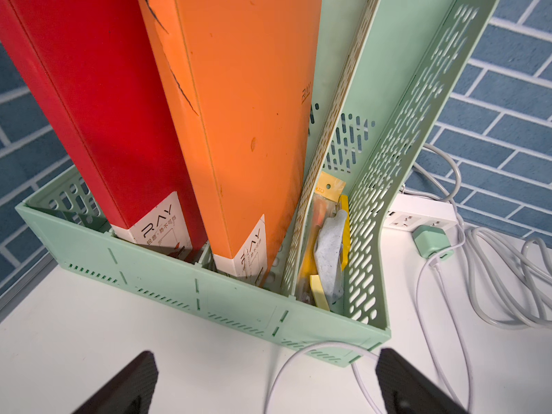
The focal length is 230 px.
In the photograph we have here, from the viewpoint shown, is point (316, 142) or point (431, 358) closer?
point (431, 358)

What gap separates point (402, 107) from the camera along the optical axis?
0.296m

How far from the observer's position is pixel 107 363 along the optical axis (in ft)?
0.641

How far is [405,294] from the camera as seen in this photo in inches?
12.46

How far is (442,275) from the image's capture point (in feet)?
1.155

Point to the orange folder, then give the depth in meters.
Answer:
(248, 107), 0.159 meters

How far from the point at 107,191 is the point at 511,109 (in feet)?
1.741

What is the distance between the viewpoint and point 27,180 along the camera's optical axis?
25.7 cm

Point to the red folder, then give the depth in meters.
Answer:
[104,107], 0.145 meters

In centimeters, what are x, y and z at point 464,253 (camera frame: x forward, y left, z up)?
(39.4, -31.2, -7.3)

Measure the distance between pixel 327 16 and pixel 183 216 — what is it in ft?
0.864

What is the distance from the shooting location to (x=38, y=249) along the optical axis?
0.285 metres

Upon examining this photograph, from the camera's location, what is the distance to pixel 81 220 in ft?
0.820

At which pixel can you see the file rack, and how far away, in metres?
(229, 304), 0.203 metres

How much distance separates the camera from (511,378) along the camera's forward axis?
27.0 cm

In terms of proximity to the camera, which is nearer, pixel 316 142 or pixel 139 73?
pixel 139 73

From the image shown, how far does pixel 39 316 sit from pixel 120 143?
0.631 ft

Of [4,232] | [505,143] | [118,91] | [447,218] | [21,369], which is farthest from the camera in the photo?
[505,143]

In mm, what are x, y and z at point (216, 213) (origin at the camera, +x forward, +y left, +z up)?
(157, 41, -5)

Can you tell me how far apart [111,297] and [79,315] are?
0.030 metres
